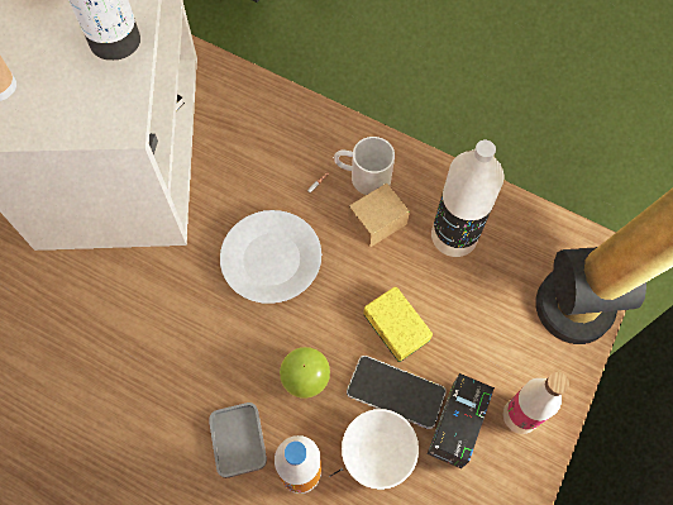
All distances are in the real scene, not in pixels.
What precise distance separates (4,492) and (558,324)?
3.048 ft

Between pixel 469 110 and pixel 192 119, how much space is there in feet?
3.998

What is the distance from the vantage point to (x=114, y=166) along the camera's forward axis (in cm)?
109.7

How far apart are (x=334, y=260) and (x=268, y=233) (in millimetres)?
131

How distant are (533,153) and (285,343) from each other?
1373 millimetres

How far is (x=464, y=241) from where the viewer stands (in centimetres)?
129.2

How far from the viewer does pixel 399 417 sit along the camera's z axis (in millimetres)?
1197

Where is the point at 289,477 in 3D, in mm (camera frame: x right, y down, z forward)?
(-65, 314, 1062)

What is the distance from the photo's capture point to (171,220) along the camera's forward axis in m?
1.269

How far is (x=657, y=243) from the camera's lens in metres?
0.905

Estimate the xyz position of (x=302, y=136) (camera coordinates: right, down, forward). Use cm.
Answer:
(-6.6, -23.0, 145.7)

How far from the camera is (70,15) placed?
3.764 ft

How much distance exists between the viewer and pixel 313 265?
4.370 ft

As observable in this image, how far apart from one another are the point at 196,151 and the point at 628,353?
107.3 centimetres

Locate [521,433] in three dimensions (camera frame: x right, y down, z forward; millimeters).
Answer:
(307, 299, 1227)

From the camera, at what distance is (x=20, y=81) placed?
43.21 inches

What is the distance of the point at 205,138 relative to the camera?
145.3 cm
